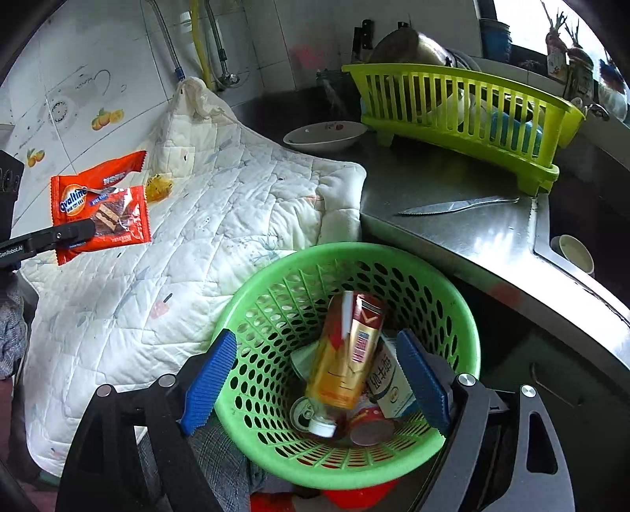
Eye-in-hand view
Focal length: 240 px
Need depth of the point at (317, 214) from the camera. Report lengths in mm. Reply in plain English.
From the lens, the point at (317, 214) is about 315 millimetres away.

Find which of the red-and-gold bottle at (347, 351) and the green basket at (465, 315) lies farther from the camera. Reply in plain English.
Given the red-and-gold bottle at (347, 351) and the green basket at (465, 315), the farther one from the lens is the red-and-gold bottle.

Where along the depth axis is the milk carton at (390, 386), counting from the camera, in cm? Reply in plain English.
The milk carton at (390, 386) has a depth from the camera of 24.9 centimetres.

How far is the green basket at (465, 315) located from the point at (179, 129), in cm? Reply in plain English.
In the real scene, the green basket at (465, 315) and the point at (179, 129) are separated by 65.1 centimetres, point to point.

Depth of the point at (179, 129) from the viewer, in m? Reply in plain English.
Relative to the camera, the point at (179, 129) sits at a depth of 0.444 metres.

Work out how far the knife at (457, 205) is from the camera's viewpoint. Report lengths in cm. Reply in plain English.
From the lens, the knife at (457, 205) is about 27.4 centimetres away.

